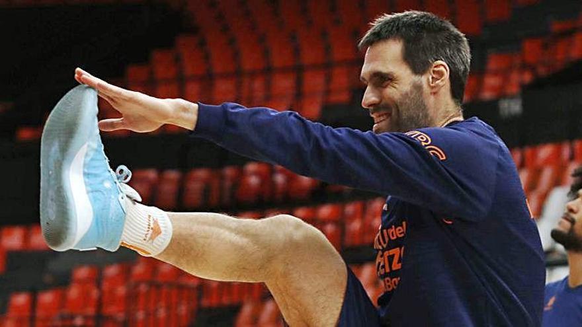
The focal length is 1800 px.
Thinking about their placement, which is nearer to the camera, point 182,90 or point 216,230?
point 216,230

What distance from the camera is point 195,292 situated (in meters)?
14.2

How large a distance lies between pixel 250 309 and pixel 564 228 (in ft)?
19.6

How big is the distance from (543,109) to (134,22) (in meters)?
8.67

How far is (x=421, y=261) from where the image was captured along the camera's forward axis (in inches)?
195

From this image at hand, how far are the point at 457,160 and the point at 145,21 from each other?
55.2 feet

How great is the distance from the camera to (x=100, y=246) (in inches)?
184

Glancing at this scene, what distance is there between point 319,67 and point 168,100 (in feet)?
43.7

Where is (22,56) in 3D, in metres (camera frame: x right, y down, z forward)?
(-3.19, -1.27, 21.41)

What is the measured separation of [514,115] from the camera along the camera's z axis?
46.2 ft

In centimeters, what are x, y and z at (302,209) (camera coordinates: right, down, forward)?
(10, 39, 1512)

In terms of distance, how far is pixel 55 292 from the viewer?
14.6m

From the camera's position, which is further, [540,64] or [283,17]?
[283,17]

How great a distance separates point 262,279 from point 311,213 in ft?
31.6

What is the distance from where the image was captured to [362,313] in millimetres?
5281

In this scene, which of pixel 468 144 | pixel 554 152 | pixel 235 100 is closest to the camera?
pixel 468 144

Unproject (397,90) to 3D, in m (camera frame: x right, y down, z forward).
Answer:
(0.30, -0.21, 5.12)

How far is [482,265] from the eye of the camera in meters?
4.90

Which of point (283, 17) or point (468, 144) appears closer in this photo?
point (468, 144)

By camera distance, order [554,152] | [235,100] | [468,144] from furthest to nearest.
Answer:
[235,100]
[554,152]
[468,144]

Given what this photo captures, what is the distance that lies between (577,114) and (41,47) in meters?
9.64

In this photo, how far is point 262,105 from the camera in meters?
16.7

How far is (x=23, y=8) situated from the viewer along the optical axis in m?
21.4
